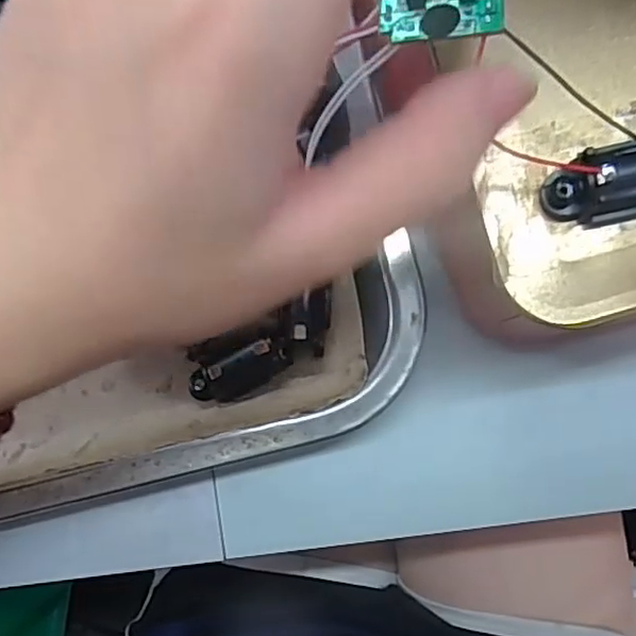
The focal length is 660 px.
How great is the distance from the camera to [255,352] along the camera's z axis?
225 mm

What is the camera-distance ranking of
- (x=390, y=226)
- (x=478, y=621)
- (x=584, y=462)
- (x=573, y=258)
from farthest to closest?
(x=478, y=621) → (x=584, y=462) → (x=573, y=258) → (x=390, y=226)

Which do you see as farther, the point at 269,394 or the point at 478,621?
the point at 478,621

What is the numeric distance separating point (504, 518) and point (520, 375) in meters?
0.052

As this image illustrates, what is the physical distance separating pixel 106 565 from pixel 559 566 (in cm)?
28.6

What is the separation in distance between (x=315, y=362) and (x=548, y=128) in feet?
0.346

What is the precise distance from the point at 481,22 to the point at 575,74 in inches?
1.38

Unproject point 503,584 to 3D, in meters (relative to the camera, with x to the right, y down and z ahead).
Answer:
(0.117, 0.170, 0.396)

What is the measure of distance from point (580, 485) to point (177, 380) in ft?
0.490

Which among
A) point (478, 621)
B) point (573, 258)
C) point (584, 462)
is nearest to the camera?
point (573, 258)

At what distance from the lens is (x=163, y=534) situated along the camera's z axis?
9.26 inches

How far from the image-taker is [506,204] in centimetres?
17.7

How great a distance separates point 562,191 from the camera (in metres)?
0.170

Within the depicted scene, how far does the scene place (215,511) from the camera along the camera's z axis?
0.237 metres

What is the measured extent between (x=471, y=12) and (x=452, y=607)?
35.4cm

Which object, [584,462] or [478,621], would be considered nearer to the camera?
[584,462]

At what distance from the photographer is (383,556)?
0.428m

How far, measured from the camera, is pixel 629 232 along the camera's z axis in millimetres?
175

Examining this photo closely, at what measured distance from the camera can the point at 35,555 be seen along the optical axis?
0.781ft

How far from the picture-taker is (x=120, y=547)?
0.770 ft

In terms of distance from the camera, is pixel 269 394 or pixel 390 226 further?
pixel 269 394

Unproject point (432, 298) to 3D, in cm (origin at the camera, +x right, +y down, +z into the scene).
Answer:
(4.0, -0.5, 23.2)

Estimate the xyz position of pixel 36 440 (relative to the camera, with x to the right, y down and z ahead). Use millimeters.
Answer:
(-103, 46, 237)
